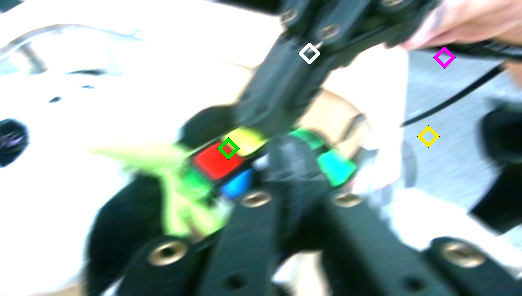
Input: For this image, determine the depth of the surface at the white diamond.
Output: 112mm
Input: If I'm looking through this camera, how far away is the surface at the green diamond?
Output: 125mm
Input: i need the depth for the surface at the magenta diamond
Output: 1456mm
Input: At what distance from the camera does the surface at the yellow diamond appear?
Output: 1154mm
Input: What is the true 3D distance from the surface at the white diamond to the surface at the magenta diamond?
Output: 1732mm
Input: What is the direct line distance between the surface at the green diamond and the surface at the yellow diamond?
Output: 1271mm
